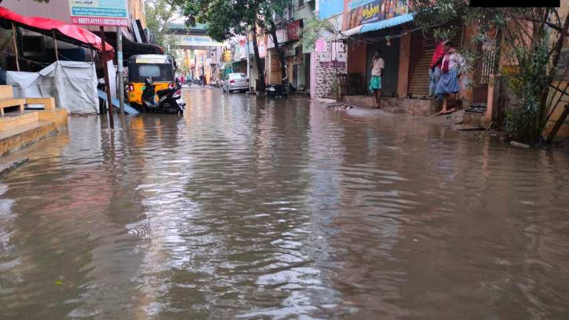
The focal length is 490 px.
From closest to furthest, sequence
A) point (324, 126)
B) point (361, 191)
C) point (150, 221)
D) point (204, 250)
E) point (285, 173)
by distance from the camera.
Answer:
1. point (204, 250)
2. point (150, 221)
3. point (361, 191)
4. point (285, 173)
5. point (324, 126)

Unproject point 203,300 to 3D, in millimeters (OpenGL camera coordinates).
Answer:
(-440, -759, -2629)

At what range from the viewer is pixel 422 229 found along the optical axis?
3.84 meters

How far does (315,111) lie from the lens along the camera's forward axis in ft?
55.0

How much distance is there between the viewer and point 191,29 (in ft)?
178

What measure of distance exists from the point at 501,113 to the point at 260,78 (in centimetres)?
2369

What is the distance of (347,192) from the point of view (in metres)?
5.03

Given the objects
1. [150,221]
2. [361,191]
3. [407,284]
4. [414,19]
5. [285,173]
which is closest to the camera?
[407,284]

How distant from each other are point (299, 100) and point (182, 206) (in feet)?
65.0

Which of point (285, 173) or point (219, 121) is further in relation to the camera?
point (219, 121)

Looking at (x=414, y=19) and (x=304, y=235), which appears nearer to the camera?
(x=304, y=235)

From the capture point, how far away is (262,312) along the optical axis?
250 cm

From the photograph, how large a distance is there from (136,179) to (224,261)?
2.84 meters

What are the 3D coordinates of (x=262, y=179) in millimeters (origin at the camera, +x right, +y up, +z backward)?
(-254, -223, -5668)

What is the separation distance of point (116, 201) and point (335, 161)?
126 inches

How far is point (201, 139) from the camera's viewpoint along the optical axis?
9.25 metres

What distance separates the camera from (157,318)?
2.43 meters

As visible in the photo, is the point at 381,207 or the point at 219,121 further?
the point at 219,121

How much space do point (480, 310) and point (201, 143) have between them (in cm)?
674

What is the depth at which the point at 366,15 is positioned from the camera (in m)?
18.0

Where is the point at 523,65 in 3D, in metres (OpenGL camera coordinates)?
(3.77, 1.48, -7.66)

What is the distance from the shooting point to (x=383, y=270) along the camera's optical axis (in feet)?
9.98

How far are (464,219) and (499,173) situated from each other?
2.24 m
